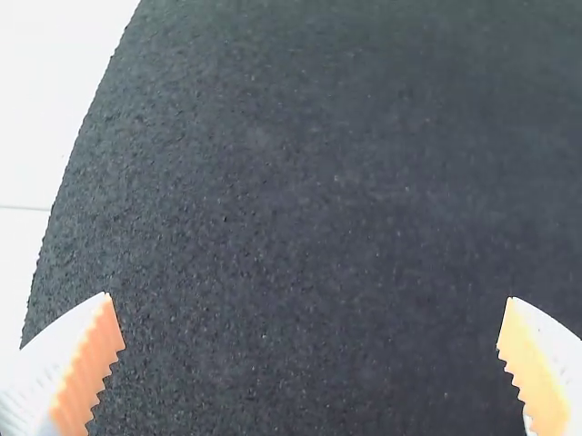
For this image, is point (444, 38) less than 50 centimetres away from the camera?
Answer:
yes
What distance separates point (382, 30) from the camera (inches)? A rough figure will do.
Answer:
14 inches
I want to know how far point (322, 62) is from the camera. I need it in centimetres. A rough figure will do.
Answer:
33 centimetres
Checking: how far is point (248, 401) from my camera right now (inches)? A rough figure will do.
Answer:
9 inches
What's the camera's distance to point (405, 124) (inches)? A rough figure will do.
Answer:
12 inches
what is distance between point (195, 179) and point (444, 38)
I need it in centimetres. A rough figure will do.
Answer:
22 centimetres
